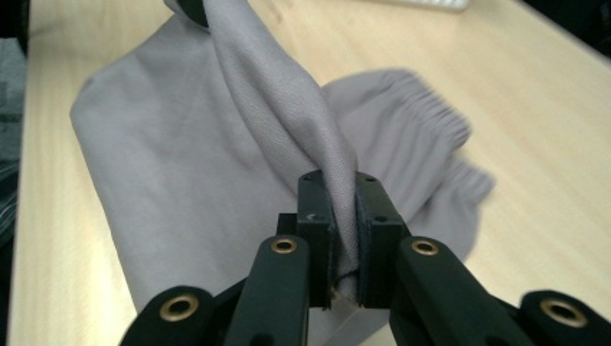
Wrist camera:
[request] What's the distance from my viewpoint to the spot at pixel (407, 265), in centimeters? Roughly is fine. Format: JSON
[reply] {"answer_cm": 6}
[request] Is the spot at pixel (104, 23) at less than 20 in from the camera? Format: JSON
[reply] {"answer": true}
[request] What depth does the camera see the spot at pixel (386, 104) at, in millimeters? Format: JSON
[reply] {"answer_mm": 272}
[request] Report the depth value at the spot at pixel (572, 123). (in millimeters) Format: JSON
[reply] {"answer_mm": 308}
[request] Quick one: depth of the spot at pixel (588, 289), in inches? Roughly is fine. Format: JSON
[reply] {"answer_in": 9}
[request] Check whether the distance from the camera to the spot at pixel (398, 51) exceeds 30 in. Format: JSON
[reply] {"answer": false}
